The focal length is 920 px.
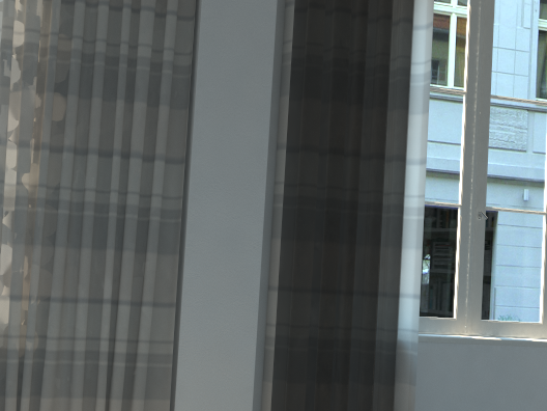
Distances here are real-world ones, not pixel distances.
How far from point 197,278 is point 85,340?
58cm

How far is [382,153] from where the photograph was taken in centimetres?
455

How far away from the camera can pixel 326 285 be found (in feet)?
14.5

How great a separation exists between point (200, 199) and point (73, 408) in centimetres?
109

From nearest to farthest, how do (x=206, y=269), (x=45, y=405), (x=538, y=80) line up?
(x=45, y=405)
(x=206, y=269)
(x=538, y=80)

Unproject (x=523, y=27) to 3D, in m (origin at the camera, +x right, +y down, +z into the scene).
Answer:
(1.37, -0.98, 5.16)

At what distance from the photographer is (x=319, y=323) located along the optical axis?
441 cm

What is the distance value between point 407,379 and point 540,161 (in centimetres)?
146

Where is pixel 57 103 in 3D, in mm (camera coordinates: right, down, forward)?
(-976, -461, 4087)

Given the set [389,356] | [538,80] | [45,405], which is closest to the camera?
[45,405]

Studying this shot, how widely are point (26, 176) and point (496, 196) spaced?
8.32ft

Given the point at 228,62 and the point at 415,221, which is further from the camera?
the point at 415,221

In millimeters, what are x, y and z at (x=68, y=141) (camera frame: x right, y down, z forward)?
(-911, -284, 4034)

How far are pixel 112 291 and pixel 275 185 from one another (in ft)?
3.04

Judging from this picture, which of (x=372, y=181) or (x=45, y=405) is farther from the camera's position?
(x=372, y=181)

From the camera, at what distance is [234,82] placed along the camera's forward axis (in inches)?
169

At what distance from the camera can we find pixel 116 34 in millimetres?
4193

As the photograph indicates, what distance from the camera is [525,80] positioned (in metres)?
5.15

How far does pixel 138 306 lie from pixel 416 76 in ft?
6.07

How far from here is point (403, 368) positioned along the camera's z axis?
466 centimetres

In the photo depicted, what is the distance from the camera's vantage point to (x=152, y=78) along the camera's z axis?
4250 millimetres

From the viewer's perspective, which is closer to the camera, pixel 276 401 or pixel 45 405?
pixel 45 405

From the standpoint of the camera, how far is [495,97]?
5.07 metres
